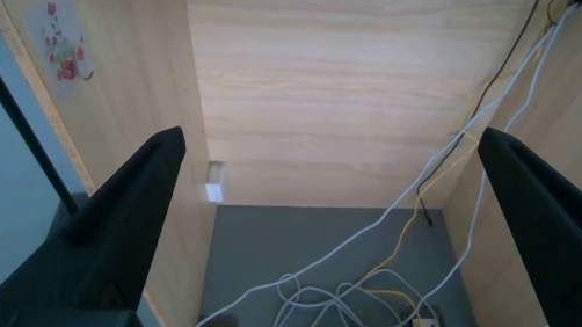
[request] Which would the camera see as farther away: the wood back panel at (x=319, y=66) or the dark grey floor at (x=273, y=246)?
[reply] the dark grey floor
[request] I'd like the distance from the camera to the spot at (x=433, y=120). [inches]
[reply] 40.6 inches
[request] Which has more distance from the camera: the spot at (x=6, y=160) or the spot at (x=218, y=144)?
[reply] the spot at (x=6, y=160)
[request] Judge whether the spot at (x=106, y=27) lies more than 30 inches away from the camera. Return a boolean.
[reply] false
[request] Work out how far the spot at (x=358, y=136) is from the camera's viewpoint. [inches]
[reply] 42.1 inches
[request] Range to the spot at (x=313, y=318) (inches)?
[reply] 42.7 inches
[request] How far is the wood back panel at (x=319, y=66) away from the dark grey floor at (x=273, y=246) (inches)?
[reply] 22.7 inches
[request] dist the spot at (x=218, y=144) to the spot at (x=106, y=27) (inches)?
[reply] 24.7 inches
